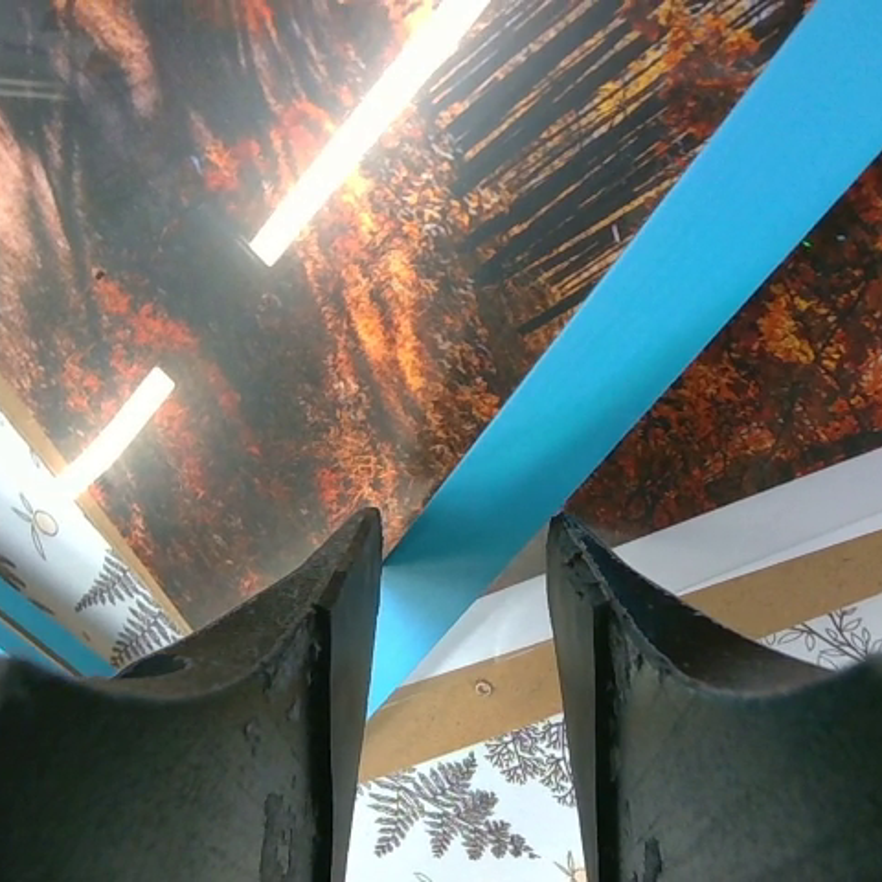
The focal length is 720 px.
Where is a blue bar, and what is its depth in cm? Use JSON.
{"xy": [857, 68], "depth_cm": 10.6}
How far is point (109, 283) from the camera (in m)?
0.170
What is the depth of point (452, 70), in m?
0.131
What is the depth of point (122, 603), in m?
0.217
